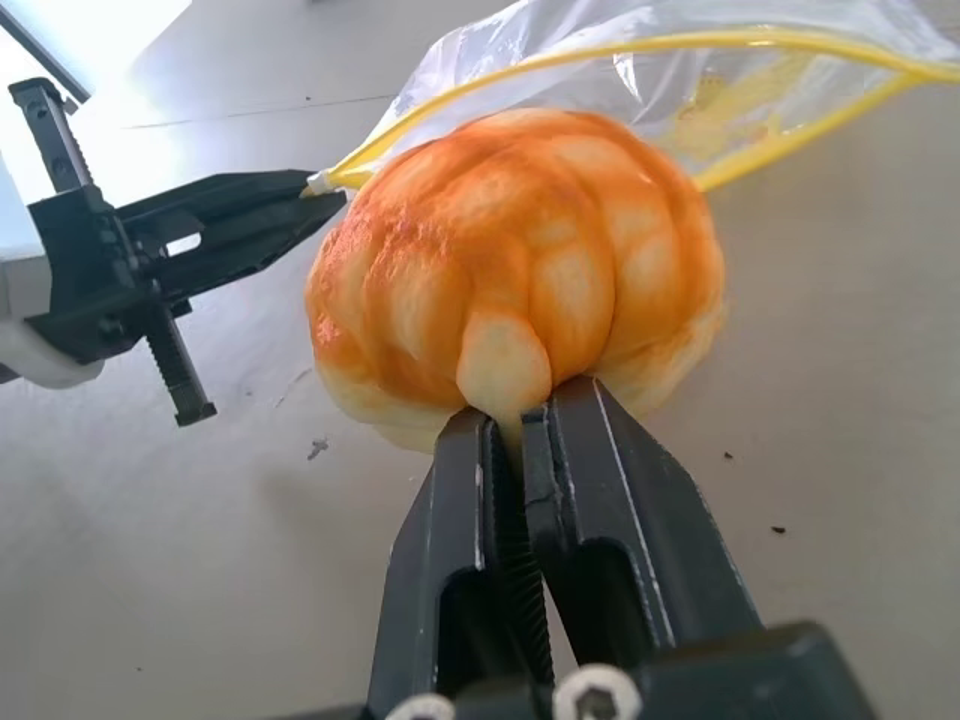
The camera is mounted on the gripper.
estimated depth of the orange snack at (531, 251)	8.3 centimeters
